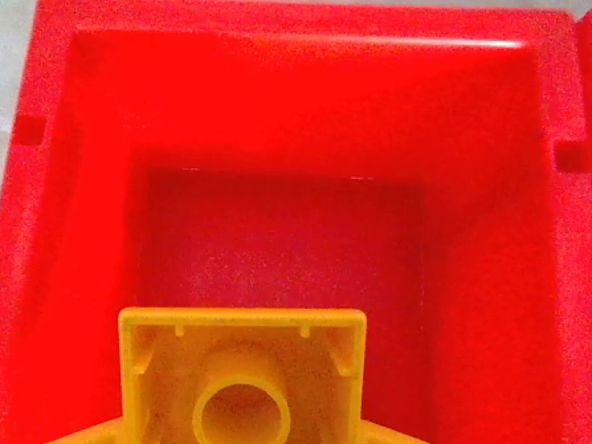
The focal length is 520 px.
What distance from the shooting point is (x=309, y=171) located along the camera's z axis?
0.589ft

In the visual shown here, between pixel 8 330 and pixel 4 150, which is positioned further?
pixel 4 150

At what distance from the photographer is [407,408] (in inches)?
6.51

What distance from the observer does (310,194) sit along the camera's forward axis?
0.18m

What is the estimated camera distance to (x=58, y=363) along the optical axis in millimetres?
112

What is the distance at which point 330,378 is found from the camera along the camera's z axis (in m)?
0.07

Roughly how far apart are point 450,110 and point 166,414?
10.1 centimetres

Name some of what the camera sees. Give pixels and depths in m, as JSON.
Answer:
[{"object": "yellow lego", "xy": [243, 424], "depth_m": 0.072}, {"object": "red containers", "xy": [298, 33], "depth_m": 0.117}]

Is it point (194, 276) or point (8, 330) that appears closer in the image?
point (8, 330)

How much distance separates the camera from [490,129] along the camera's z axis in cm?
13.2

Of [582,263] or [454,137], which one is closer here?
[582,263]

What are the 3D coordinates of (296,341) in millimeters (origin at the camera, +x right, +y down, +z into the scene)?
(0, 17, 73)

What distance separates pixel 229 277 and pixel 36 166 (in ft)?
0.28

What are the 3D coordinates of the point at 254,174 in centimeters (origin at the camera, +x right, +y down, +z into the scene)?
(-1.5, -1.6, 18.3)

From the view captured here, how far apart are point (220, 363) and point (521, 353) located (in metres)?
0.07

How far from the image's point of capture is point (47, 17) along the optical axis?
11.3cm

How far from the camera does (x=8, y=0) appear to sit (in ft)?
0.68

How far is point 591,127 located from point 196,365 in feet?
0.30
